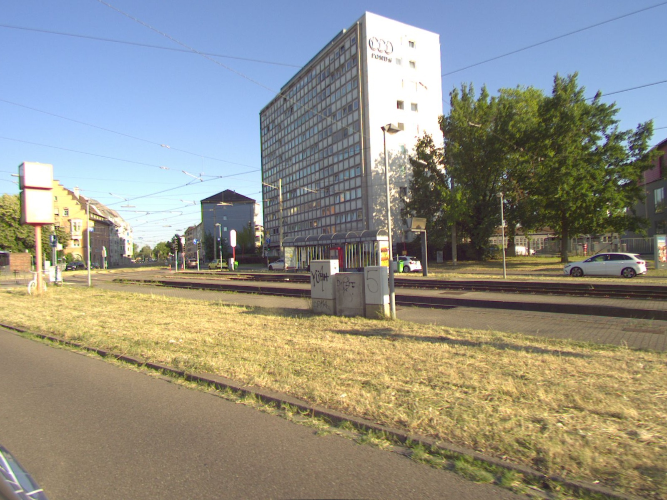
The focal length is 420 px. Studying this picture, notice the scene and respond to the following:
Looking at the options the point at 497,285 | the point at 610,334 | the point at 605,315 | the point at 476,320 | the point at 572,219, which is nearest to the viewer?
the point at 610,334

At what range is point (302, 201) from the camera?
71.0 m

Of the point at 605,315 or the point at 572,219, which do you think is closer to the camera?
the point at 605,315

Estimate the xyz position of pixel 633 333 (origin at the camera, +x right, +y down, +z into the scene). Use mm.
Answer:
(5518, 1503, 7687)

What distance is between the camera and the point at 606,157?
31.4m

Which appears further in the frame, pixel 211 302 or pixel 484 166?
pixel 484 166

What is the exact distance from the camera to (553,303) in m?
11.9

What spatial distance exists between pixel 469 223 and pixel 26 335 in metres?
36.7

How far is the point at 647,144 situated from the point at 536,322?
32094 millimetres

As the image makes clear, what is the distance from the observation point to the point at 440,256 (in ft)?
144

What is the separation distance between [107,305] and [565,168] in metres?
29.8

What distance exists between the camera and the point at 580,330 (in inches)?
314

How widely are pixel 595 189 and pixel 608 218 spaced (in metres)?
3.83

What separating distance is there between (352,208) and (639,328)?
49.9m

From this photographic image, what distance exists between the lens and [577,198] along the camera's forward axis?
30411 mm

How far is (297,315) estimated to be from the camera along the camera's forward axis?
11.1 m

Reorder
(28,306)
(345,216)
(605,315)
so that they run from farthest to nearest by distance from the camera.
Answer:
(345,216)
(28,306)
(605,315)

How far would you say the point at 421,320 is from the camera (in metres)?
9.86

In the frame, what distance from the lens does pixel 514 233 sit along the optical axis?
4102 centimetres

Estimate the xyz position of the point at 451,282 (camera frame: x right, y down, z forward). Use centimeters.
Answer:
(628, 168, 2215)

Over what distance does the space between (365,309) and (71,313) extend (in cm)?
842

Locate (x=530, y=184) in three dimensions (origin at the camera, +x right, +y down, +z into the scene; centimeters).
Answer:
(1533, -492, 3244)
